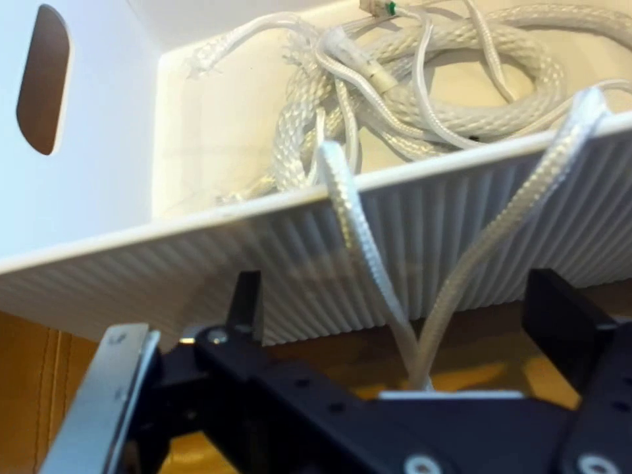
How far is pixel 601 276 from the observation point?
0.245m

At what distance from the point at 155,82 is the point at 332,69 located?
5.91 inches

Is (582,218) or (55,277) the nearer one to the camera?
(55,277)

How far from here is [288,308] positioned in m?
0.212

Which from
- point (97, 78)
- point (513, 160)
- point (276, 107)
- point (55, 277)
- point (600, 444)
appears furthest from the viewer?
point (276, 107)

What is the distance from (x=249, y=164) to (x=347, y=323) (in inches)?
5.62

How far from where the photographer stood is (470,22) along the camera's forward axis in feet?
1.151

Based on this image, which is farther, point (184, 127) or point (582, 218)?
point (184, 127)

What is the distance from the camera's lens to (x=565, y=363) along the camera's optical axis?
0.450 ft

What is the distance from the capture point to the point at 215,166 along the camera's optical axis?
0.341m

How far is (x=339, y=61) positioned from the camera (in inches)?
13.16

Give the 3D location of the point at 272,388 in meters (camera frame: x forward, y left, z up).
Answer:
(0.091, 0.008, -0.029)

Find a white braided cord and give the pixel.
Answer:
[501, 223]

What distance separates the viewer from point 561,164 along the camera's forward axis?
0.406 ft

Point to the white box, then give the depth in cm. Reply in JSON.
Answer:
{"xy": [295, 270], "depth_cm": 17.3}

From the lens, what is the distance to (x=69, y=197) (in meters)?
0.247

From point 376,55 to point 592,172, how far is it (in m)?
0.233

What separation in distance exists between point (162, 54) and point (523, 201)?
35.4 centimetres

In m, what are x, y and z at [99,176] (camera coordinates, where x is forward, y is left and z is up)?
(0.279, 0.126, 0.036)
